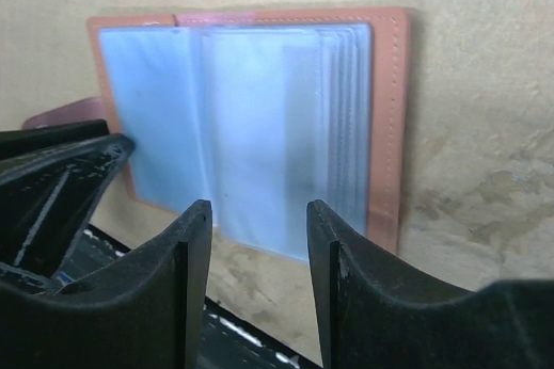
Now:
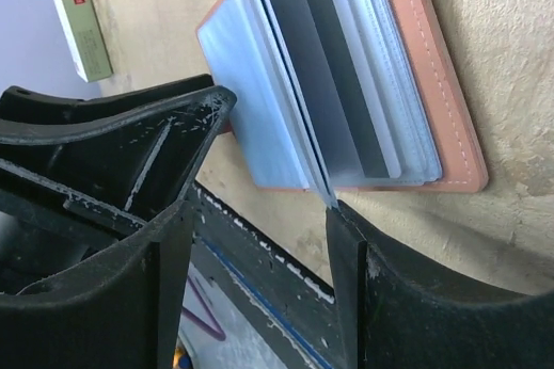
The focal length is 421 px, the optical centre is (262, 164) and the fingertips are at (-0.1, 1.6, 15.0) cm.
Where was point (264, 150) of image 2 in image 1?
[156, 170]
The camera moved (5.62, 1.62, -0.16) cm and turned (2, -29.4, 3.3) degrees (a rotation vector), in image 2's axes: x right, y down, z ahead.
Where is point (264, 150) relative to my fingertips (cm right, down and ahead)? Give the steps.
In image 1: (156, 170)
Lens distortion: small
Without the rotation = (156, 170) rotated by (-2, 29.4, -3.3) degrees = (378, 185)
Shift in x = 378 - 264 = 114 px
Pixels from centre = 378 - 262 = 116 px
Depth = (focal length · move right - pixels from centre · move ahead) / shift = (421 · 5.62 - 116 · (-0.16)) / 114 = (2366.02 - (-18.56)) / 114 = 2384.58 / 114 = 20.9 cm
Right of the camera = (x - centre x) · depth / focal length = (264 - 262) · 20.9 / 421 = 0.1 cm
Down from the camera = (y - centre y) · depth / focal length = (150 - 164) · 20.9 / 421 = -0.7 cm
From the fingertips = (right, down, depth) - fingertips = (0.1, -0.7, 20.9) - (-0.1, 1.6, 15.0) = (0.2, -2.3, 5.9) cm
If I closed now, would that point be between the fingertips? no
